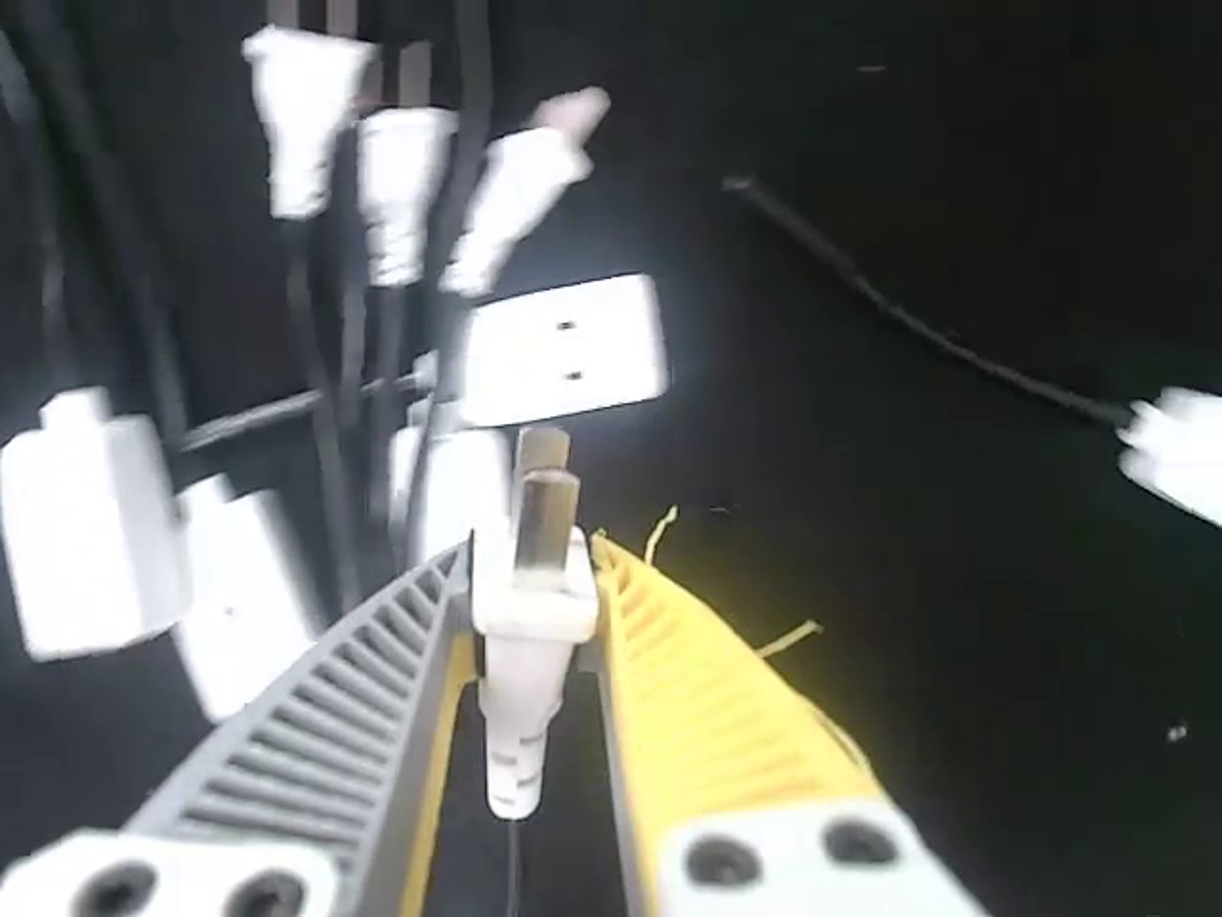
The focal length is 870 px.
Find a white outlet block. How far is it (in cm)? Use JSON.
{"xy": [562, 350], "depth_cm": 21.2}
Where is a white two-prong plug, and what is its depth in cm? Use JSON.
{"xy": [526, 606], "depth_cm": 11.5}
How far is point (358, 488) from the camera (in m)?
0.217
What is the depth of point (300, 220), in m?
0.211
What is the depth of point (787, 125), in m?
0.215
